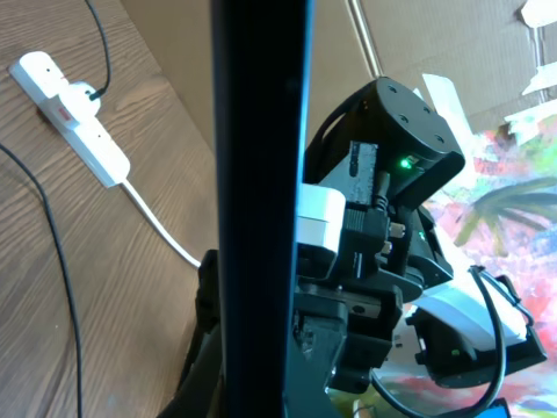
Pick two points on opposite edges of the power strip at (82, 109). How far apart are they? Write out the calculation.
Actual span ~ 6.8 cm
Edge pixels: (59, 130), (97, 98)
Span in the image = sqrt((97 - 59)**2 + (130 - 98)**2) = 50 px
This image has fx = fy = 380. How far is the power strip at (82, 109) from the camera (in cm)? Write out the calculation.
Depth = focal length * actual span / span in the image = 380 * 6.8 / 50 = 51.7 cm
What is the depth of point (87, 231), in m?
0.51
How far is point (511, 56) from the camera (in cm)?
78.2
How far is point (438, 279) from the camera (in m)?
0.28
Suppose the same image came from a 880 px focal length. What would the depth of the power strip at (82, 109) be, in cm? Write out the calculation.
Depth = focal length * actual span / span in the image = 880 * 6.8 / 50 = 119.7 cm
